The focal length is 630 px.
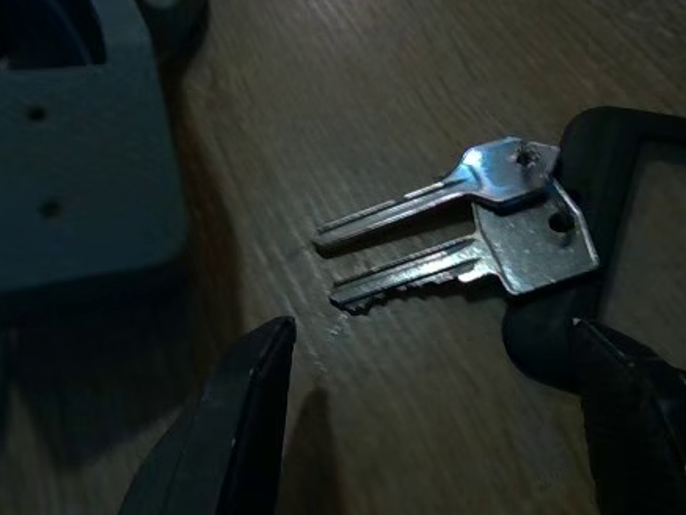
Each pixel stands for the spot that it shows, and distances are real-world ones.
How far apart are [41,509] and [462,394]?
78mm

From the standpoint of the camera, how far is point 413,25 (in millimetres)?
178

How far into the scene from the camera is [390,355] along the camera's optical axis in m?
0.123

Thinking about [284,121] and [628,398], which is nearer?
[628,398]

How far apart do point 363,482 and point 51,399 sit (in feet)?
0.208

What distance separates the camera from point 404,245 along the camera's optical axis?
0.137 m

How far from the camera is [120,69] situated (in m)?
0.133

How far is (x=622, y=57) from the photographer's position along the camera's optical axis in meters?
0.161

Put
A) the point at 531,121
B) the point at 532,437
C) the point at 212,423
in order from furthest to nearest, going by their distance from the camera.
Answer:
1. the point at 531,121
2. the point at 532,437
3. the point at 212,423

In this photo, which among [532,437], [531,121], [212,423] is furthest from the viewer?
[531,121]

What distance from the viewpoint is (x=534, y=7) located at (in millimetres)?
177

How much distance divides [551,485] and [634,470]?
28 millimetres

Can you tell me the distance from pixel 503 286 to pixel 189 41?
122 millimetres

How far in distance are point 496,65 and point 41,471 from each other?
0.139 m

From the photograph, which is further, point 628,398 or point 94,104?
point 94,104

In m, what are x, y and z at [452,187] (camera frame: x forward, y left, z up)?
(0.135, -0.024, 0.015)

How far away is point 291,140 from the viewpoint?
0.522 ft

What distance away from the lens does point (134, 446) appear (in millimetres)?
118

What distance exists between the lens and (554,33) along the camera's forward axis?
16.9cm

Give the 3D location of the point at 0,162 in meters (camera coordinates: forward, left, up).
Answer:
(0.119, 0.062, 0.017)

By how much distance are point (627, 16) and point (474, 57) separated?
45 millimetres

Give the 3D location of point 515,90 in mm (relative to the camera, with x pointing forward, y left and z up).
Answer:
(158, -44, 43)
